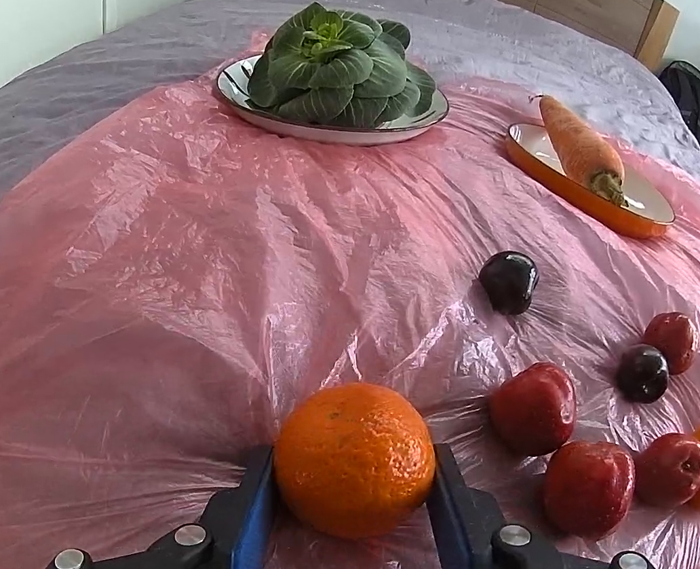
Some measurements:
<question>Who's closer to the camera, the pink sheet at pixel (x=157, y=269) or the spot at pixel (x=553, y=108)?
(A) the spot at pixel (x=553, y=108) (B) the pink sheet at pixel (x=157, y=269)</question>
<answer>B</answer>
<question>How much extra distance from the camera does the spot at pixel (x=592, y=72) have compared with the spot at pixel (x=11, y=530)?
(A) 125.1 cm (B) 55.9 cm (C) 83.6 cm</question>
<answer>C</answer>
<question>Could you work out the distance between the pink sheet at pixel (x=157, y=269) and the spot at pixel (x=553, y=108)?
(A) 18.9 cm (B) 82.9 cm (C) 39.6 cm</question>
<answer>C</answer>
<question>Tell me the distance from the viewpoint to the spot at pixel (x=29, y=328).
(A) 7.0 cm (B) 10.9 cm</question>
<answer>B</answer>
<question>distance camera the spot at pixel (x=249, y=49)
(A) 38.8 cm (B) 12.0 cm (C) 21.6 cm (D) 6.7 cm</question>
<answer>A</answer>
